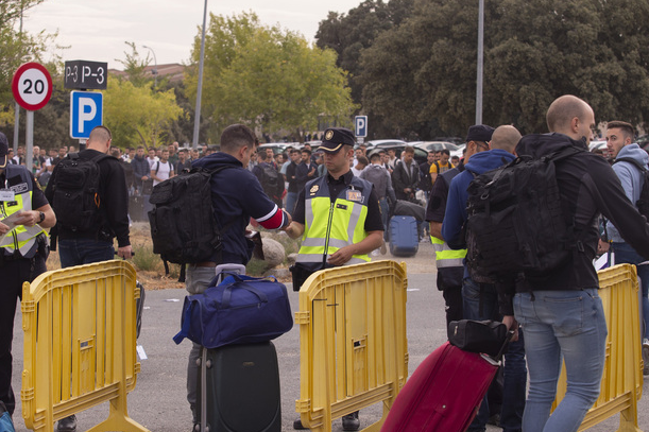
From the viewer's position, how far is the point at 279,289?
626cm

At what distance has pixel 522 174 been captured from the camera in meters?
4.86

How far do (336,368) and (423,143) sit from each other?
4725cm

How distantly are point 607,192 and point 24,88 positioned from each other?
29.7 ft

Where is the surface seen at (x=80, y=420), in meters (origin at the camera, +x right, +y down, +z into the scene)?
(-1.66, 1.39, 7.10)

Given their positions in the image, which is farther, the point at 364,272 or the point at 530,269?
the point at 364,272

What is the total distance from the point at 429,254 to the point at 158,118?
173 feet

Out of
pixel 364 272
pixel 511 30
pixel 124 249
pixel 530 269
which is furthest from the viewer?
pixel 511 30

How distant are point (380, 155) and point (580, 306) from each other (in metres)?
17.0

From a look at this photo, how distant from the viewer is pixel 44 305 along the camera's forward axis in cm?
546

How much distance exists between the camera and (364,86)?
208 feet

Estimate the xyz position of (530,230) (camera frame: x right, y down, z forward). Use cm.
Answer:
(93, 7, 481)

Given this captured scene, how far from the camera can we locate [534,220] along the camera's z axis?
481 centimetres

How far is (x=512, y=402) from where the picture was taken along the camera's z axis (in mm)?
6456

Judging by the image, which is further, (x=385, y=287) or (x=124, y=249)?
(x=124, y=249)

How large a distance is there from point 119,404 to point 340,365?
150 centimetres

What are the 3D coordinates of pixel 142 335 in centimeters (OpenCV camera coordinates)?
(-183, 121, 1057)

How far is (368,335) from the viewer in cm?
620

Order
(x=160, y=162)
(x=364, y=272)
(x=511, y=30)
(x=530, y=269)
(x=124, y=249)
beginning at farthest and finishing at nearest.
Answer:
1. (x=511, y=30)
2. (x=160, y=162)
3. (x=124, y=249)
4. (x=364, y=272)
5. (x=530, y=269)

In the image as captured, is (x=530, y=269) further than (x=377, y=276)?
No

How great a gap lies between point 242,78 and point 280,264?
42956 mm

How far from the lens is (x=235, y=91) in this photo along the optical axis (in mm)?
58912

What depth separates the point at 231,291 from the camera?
20.0 ft
